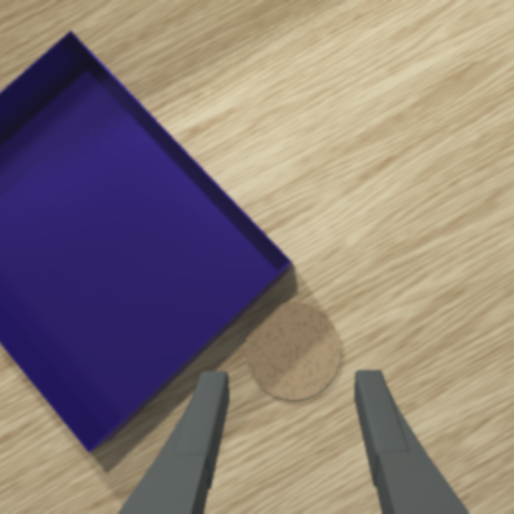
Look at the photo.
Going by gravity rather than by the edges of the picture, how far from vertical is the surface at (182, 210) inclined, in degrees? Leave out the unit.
90
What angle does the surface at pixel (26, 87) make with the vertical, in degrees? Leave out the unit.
0
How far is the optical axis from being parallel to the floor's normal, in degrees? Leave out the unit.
11
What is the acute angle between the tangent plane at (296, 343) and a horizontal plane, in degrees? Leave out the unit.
0
